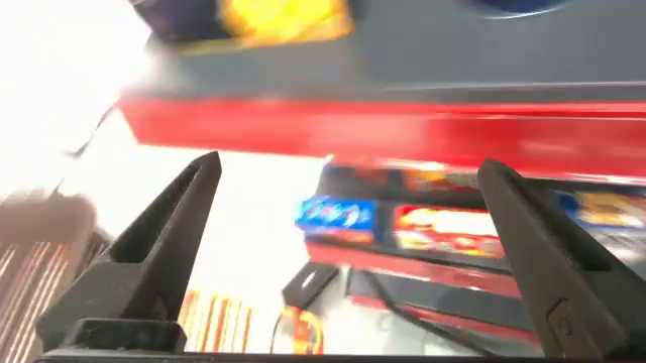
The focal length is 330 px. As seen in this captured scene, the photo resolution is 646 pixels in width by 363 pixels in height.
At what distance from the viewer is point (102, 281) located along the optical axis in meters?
0.074

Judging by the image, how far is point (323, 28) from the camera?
0.210m

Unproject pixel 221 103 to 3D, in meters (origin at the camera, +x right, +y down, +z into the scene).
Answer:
(-0.069, -0.056, 0.226)

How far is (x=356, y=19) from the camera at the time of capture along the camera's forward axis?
21.6 cm

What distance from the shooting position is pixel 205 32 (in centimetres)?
23.8

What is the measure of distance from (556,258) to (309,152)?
0.165m

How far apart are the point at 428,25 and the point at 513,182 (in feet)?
0.421

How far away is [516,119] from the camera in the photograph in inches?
6.37

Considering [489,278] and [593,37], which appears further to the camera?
[489,278]

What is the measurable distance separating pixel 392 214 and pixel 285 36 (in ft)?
1.319

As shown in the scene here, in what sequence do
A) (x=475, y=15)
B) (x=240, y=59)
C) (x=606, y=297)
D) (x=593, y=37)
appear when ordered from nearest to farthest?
(x=606, y=297), (x=593, y=37), (x=475, y=15), (x=240, y=59)

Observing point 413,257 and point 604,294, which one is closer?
point 604,294

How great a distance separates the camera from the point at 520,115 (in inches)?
6.33

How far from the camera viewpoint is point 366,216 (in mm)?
491

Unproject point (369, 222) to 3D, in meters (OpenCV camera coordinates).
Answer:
(0.069, 0.055, 0.487)

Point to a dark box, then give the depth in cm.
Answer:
(186,18), 23.1 cm

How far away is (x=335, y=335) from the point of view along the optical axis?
95.3 centimetres

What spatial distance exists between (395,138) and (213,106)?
0.127m
